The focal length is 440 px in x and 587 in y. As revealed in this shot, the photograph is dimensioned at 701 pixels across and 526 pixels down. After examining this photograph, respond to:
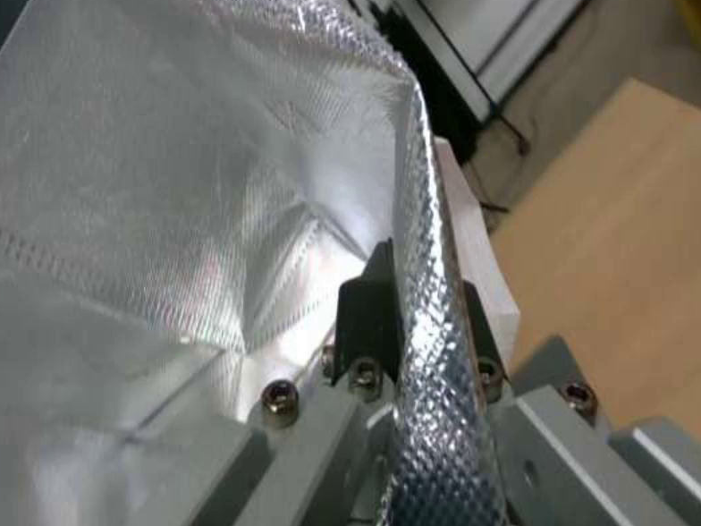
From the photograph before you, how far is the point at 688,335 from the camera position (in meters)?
0.38

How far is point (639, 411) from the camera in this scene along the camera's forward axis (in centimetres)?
38.3

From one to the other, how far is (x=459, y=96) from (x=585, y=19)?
0.76 meters

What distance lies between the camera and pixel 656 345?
398 millimetres

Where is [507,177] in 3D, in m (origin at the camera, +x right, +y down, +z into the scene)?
(0.809, -0.329, 2.216)

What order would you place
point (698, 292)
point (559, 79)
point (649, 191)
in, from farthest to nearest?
point (559, 79)
point (649, 191)
point (698, 292)

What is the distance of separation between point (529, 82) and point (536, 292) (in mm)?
2310

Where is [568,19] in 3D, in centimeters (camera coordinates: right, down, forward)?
(127.2, -106.9, 247.4)

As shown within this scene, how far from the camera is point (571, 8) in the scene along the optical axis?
2.45 meters

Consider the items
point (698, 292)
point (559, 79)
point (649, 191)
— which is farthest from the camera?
point (559, 79)

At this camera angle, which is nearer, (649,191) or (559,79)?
(649,191)

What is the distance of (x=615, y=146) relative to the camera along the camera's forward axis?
22.60 inches

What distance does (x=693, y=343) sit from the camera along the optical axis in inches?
14.66

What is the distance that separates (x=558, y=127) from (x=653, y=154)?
172.4 centimetres

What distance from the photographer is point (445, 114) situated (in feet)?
8.57

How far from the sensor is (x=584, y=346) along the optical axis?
1.520 ft

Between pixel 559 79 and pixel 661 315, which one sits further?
pixel 559 79

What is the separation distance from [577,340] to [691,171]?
18.5cm

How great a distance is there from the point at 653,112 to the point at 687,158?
0.320 ft

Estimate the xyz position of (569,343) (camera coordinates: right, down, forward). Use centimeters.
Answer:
(24.5, 6.8, 48.1)

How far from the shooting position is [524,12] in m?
2.45

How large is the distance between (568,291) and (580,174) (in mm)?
158
